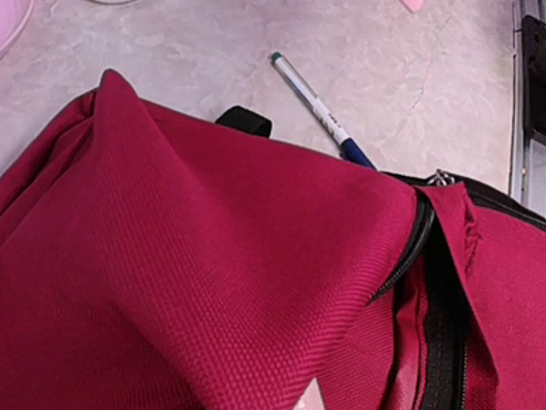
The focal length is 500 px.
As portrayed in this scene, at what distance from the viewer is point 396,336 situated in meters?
0.180

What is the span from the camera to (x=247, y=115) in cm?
33.6

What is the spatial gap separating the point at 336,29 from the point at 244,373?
0.422 meters

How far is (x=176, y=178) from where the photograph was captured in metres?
0.142

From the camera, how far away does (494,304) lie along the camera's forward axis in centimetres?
19.9

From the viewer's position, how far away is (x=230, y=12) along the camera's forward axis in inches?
17.21

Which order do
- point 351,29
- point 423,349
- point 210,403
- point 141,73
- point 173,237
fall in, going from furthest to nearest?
point 351,29 > point 141,73 > point 423,349 > point 173,237 > point 210,403

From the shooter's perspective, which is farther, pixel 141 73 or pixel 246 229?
pixel 141 73

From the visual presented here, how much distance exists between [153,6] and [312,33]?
149mm

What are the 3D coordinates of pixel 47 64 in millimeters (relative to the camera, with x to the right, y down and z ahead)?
(-184, -115, 371)

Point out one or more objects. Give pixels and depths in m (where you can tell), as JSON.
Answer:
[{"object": "pen", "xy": [316, 102], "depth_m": 0.392}, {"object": "bag", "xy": [125, 301]}]

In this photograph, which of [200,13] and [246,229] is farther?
[200,13]

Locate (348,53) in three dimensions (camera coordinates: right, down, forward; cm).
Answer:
(7.0, -13.6, 43.8)

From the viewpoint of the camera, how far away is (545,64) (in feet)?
1.503

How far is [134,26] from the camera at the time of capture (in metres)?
0.408

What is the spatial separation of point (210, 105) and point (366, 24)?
191 millimetres

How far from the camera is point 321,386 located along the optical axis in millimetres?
166

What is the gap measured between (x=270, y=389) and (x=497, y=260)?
6.38 inches
